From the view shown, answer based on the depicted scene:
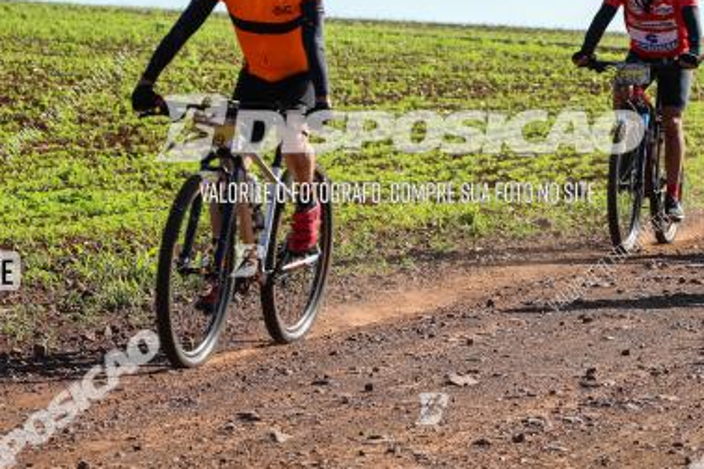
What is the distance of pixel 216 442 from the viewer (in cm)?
632

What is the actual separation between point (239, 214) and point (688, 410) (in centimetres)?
289

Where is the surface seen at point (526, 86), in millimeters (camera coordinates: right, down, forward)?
(5047, -4290, 41428)

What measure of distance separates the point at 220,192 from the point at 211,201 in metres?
0.09

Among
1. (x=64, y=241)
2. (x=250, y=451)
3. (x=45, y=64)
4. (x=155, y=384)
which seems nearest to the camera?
(x=250, y=451)

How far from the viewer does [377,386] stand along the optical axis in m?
7.40

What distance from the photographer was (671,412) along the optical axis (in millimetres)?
6707

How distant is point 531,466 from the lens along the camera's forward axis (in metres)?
5.87

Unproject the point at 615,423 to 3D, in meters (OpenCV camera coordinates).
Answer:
(1.20, 0.86, 6.53)

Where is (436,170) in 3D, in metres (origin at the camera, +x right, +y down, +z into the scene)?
(1.13, -0.86, 19.18)

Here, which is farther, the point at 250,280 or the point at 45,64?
the point at 45,64

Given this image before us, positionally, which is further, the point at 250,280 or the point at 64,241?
the point at 64,241

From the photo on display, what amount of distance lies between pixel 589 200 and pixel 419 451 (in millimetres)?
10068

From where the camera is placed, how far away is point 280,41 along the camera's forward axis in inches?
331

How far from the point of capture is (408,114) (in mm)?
30467

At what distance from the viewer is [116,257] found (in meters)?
11.5

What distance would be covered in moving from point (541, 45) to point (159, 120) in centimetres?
4123

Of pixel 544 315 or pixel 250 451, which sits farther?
pixel 544 315

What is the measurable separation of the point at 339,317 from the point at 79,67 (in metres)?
32.8

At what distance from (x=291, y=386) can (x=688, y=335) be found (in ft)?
8.49

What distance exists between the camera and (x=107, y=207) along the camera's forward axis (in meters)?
15.5

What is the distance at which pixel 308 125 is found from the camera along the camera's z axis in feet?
27.8

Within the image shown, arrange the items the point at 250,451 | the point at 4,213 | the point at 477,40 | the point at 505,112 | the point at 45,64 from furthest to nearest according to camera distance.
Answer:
the point at 477,40 → the point at 45,64 → the point at 505,112 → the point at 4,213 → the point at 250,451
